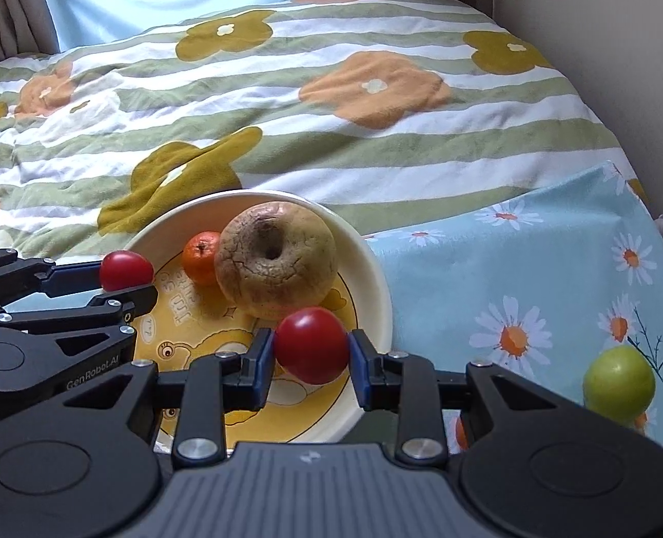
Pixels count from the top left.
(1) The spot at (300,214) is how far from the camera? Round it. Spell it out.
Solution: twenty-two centimetres
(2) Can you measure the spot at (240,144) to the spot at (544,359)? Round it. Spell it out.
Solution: fifty-three centimetres
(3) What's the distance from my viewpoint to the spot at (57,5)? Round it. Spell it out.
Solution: ninety-two centimetres
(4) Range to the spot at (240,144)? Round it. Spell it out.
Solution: fifty-eight centimetres
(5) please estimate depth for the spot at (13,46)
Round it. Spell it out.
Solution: eighty-seven centimetres
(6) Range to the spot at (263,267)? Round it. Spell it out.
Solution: twenty-one centimetres
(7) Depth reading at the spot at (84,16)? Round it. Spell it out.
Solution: one hundred centimetres
